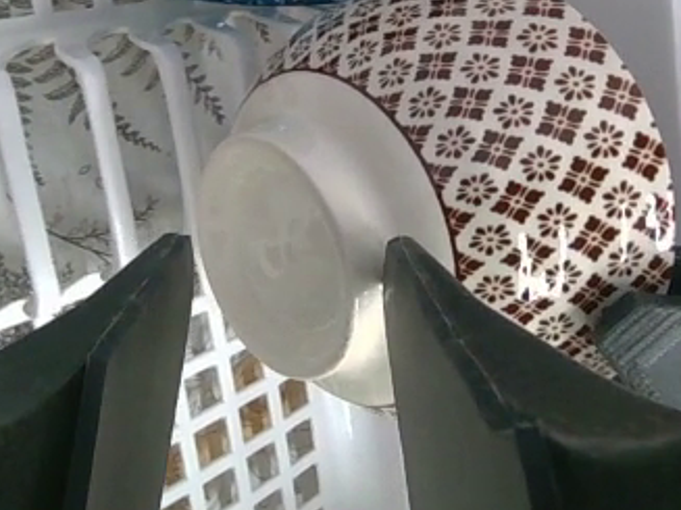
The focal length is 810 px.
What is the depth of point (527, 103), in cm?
15.4
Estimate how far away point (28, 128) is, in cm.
24.3
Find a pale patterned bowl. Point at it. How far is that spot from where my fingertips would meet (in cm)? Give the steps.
Where the fingertips would meet: at (284, 256), depth ≈ 14.9 cm
Pale patterned bowl: at (450, 111), depth ≈ 15.3 cm
Forward = object depth − fingertip depth = 15.3 − 14.9 = 0.4 cm
Right of the fingertips ≈ 3.1 cm
Down from the fingertips ≈ -2.7 cm
Distance = √(forward² + right² + down²) = √(0.4² + 3.1² + (-2.7)²) = 4.1 cm
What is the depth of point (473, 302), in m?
0.110
